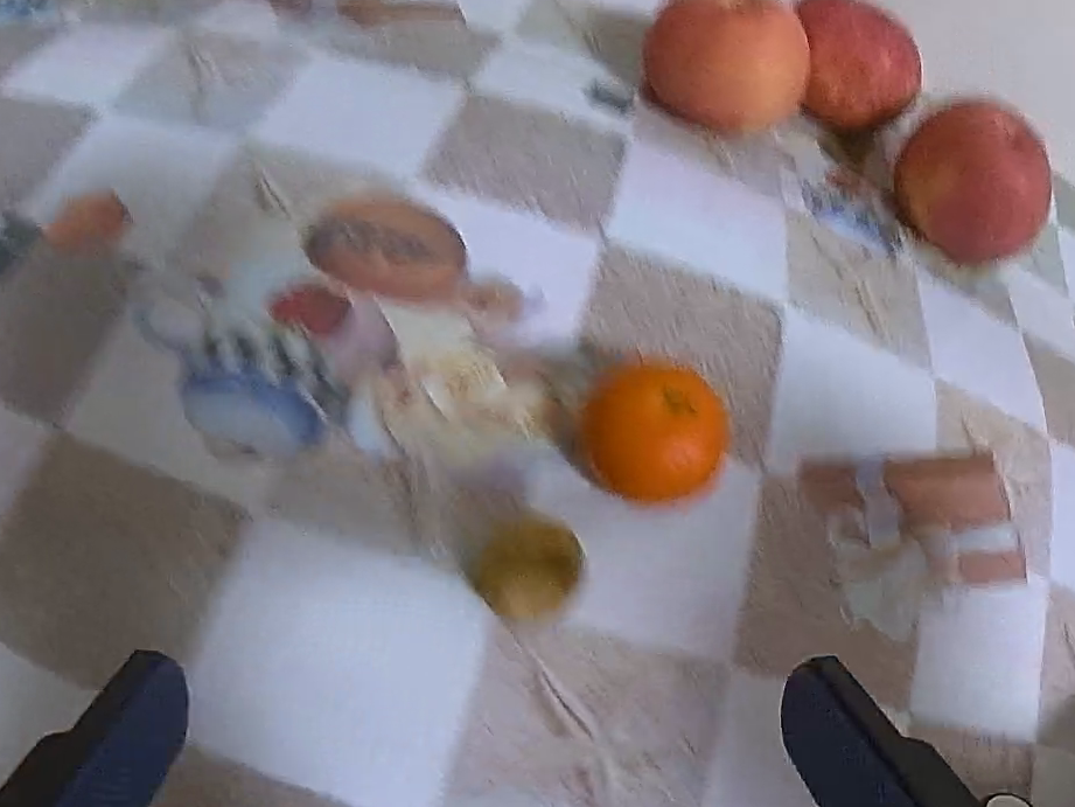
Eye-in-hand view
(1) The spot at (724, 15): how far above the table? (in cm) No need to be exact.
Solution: 5
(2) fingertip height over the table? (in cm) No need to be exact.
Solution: 4
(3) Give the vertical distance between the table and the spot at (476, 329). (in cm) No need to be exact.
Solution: 0
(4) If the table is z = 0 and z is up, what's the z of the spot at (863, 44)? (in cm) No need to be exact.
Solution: 4
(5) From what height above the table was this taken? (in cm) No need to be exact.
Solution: 18
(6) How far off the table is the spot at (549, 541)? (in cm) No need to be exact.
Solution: 2
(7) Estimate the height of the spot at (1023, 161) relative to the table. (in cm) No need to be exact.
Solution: 6
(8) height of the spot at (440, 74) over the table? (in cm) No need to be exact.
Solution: 0
